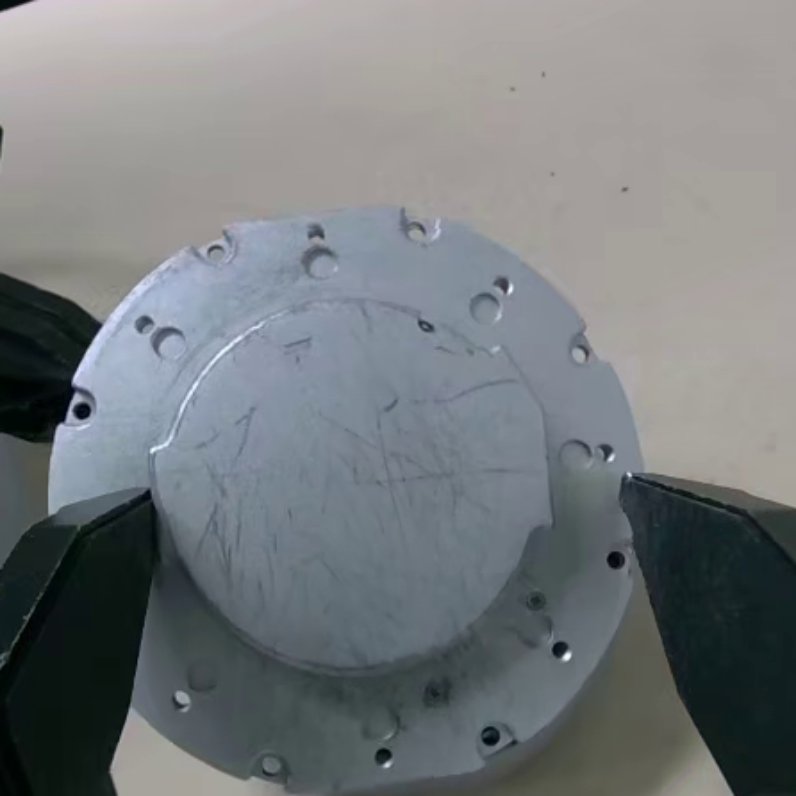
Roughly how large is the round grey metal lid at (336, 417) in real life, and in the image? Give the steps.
Physical size ≈ 8.3 cm
Edge pixels: (310, 216), (385, 786)
Apparent size = √((385 − 310)² + (786 − 216)²) = 575 px
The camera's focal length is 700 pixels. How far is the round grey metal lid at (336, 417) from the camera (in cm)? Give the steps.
Distance = focal length × physical size ÷ apparent size = 700 × 8.3 ÷ 575 = 10.1 cm
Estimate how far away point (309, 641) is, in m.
0.094
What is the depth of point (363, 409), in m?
0.098
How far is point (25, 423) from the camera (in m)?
0.138
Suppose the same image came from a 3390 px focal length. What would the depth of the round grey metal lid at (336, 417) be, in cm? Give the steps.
Distance = focal length × physical size ÷ apparent size = 3390 × 8.3 ÷ 575 = 48.9 cm
